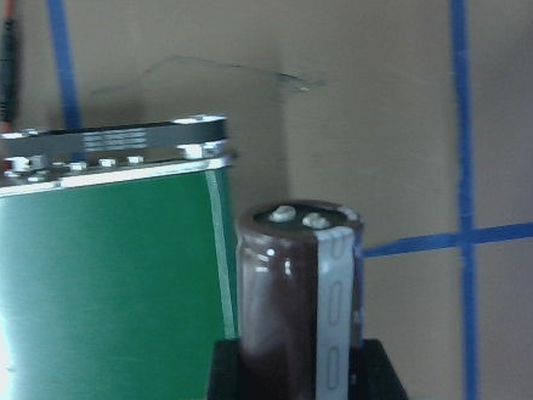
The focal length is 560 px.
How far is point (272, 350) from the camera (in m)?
0.134
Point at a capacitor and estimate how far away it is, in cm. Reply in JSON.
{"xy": [298, 246], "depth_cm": 12.8}
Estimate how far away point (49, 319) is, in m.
0.288
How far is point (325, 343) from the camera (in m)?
0.133
